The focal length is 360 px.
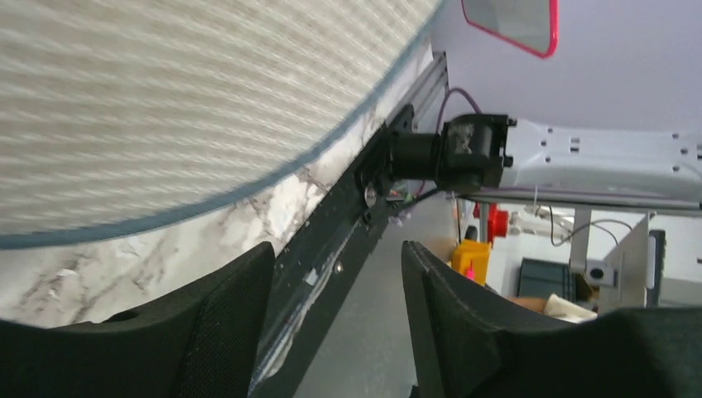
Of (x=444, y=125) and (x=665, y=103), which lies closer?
(x=444, y=125)

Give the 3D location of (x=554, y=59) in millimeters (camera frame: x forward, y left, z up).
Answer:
(607, -341, 246)

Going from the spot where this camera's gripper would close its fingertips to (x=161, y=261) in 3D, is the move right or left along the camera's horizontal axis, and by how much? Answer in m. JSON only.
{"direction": "left", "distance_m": 0.101}

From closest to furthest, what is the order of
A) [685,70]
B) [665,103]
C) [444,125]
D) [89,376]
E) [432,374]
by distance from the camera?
[89,376], [432,374], [444,125], [685,70], [665,103]

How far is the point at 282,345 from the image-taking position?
1.000ft

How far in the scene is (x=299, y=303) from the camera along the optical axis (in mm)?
324

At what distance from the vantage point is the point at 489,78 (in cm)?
67.1

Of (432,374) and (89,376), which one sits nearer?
(89,376)

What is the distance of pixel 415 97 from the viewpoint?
56.3 centimetres

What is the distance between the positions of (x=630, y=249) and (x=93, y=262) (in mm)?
809

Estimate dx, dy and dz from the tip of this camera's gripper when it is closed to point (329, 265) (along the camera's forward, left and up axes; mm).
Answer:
(218, 18, -45)

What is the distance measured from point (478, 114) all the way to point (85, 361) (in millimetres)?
424

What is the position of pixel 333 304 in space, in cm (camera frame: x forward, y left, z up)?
(37.9, 2.2, -10.7)

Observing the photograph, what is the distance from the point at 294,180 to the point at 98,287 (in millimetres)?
164

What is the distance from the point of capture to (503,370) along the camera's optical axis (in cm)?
5.3

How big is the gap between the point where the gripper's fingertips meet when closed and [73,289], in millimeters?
124

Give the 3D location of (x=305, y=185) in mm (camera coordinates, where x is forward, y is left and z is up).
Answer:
(322, 43, 16)

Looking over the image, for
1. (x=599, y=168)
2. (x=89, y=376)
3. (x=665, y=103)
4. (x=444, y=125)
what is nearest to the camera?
(x=89, y=376)

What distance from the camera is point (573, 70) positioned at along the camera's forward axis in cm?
60.4

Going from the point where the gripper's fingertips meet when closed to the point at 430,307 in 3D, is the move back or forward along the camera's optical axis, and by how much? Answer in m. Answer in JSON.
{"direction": "back", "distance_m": 0.054}

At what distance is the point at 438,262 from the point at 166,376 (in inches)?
3.18

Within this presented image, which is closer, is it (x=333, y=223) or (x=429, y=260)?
(x=429, y=260)

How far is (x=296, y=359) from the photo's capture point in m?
0.325

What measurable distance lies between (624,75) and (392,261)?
48.5cm

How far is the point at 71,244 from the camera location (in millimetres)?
160

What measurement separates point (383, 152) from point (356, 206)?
0.083 metres

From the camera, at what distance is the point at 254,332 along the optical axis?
11.6cm
